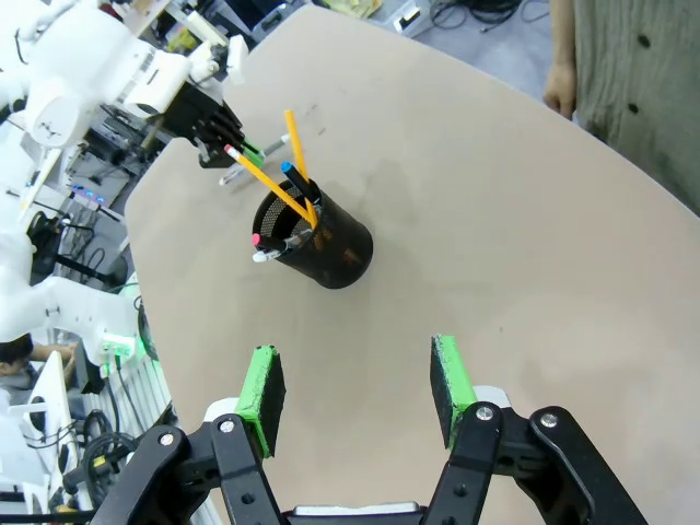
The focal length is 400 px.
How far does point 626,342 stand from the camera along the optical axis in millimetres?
263

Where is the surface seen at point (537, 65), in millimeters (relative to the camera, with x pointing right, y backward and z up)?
(751, -1325, 834)

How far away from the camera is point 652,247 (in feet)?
0.890

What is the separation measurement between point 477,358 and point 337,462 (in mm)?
167

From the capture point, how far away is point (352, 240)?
383 mm

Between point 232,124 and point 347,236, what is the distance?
0.769ft

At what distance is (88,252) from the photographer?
8.672 feet

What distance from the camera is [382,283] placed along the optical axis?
396 mm

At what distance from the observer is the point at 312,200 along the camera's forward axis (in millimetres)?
345

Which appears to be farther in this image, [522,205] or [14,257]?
[14,257]

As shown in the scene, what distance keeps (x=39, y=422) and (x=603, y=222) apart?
134.4cm

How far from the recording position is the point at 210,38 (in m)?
1.302

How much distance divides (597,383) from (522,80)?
1.445 meters

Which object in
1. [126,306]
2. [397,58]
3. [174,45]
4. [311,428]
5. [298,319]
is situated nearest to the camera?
[311,428]

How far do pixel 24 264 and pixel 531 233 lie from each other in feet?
2.791

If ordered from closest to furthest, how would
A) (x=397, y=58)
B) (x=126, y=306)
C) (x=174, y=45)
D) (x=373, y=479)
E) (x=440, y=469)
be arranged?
(x=440, y=469)
(x=373, y=479)
(x=397, y=58)
(x=126, y=306)
(x=174, y=45)

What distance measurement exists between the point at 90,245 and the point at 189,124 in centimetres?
291.2

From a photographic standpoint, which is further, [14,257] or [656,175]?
[14,257]

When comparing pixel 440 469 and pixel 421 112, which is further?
pixel 421 112

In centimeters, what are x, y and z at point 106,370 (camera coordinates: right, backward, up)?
(-55.1, -76.0, -22.1)

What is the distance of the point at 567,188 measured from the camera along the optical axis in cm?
32.7

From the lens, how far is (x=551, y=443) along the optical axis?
8.4cm

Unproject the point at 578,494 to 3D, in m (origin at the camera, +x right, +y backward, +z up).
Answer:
(0.052, -0.070, -0.051)
